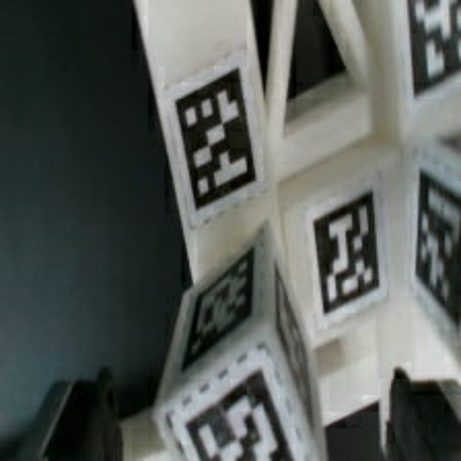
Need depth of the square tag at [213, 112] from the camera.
3.8 inches
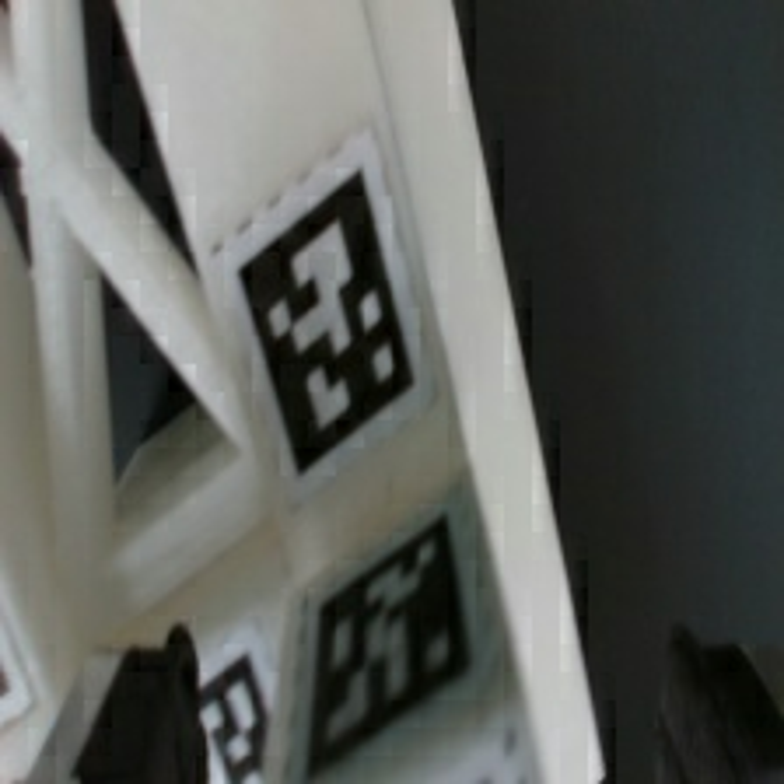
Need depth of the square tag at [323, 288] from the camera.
3.4 inches
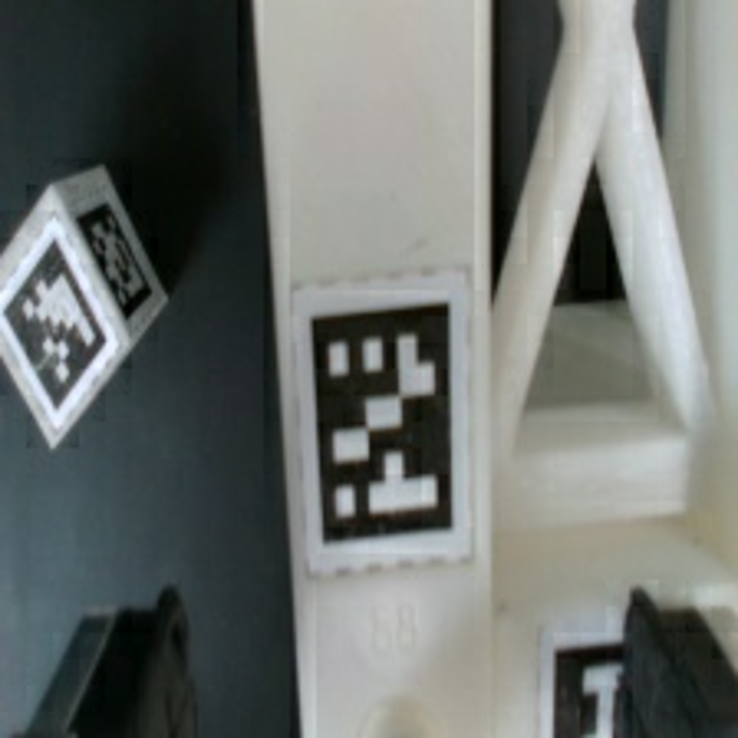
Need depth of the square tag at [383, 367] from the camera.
3.0 inches
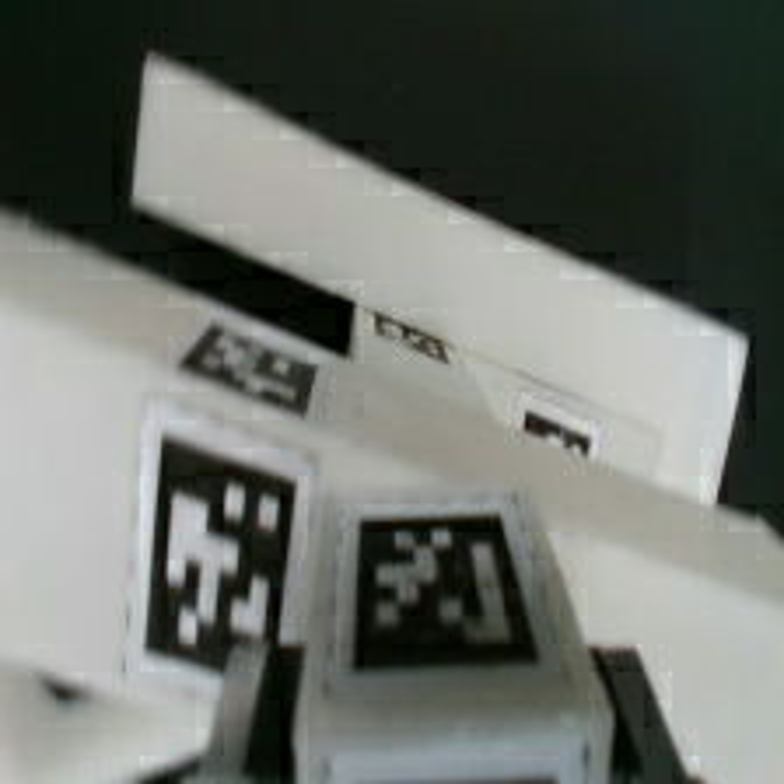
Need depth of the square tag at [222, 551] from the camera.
3.6 inches
